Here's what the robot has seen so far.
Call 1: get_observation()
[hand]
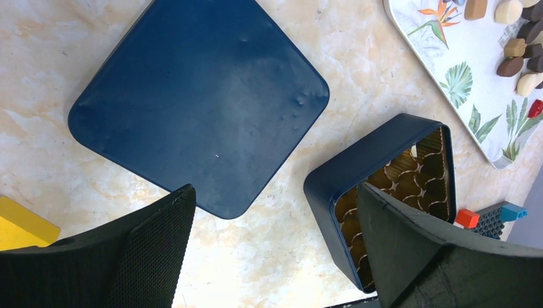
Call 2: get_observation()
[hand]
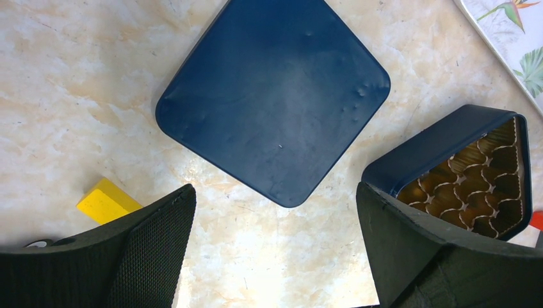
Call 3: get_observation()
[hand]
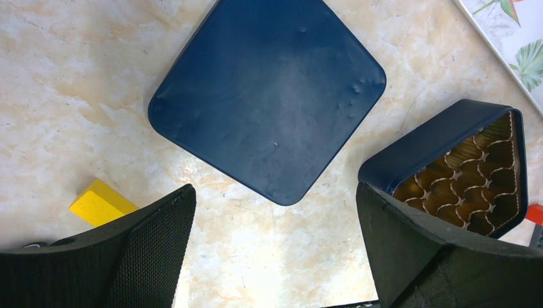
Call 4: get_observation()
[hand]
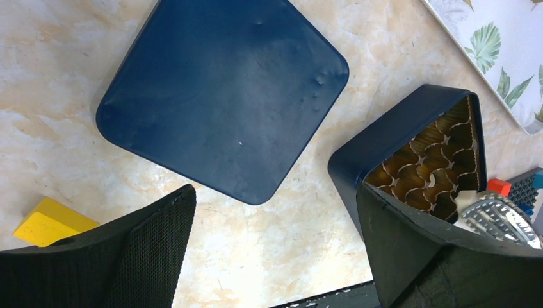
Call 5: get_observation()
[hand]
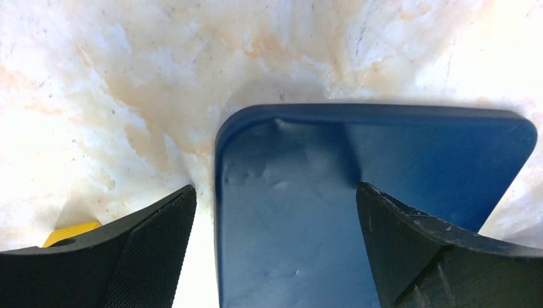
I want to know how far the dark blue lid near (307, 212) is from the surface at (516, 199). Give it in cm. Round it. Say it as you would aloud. seventeen centimetres
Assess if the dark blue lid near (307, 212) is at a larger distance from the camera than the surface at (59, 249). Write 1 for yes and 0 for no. 1
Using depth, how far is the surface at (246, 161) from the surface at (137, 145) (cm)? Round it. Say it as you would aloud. five centimetres
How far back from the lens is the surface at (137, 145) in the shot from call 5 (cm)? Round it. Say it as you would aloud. thirteen centimetres
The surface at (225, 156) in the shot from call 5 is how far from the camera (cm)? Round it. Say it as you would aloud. thirteen centimetres
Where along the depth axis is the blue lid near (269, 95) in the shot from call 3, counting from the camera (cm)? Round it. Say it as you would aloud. twenty-seven centimetres
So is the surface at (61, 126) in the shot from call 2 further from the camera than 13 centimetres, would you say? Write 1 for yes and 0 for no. 1
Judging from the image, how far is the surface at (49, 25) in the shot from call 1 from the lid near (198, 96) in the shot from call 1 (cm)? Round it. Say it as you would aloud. eleven centimetres
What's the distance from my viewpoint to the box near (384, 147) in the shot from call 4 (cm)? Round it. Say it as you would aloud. thirty centimetres
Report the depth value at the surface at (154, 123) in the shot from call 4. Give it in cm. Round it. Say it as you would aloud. twenty-four centimetres
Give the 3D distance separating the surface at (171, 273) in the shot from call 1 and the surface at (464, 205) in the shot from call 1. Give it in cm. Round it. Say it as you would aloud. fifty-seven centimetres
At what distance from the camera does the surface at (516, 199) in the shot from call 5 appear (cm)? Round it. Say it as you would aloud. twenty centimetres
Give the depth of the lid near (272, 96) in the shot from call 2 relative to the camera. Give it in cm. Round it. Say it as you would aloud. twenty-seven centimetres
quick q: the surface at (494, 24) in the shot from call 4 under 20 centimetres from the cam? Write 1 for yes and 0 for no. 0
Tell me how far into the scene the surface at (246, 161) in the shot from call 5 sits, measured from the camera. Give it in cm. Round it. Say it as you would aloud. fourteen centimetres
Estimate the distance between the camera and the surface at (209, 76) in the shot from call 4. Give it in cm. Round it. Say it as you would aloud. twenty-four centimetres
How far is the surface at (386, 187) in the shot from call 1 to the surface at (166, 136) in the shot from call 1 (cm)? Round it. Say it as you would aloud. twenty-six centimetres
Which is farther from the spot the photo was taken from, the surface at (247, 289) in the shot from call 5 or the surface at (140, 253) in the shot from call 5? the surface at (247, 289) in the shot from call 5
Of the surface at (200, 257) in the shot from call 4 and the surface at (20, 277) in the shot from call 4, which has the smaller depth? the surface at (20, 277) in the shot from call 4
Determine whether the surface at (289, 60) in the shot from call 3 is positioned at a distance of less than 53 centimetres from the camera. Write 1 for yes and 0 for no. 1
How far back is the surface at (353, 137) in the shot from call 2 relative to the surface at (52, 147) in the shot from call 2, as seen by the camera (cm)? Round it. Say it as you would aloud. seven centimetres
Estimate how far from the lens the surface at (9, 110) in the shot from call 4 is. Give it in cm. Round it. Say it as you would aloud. twenty centimetres
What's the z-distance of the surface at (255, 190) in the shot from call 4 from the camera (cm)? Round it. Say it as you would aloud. thirty centimetres
